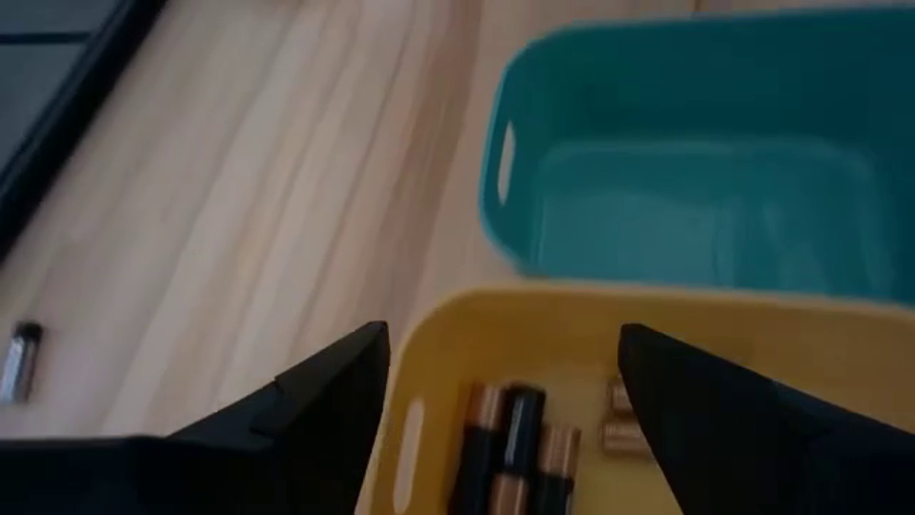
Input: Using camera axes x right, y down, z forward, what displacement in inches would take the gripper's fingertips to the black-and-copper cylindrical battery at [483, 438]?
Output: [-0.1, 1.7, 2.2]
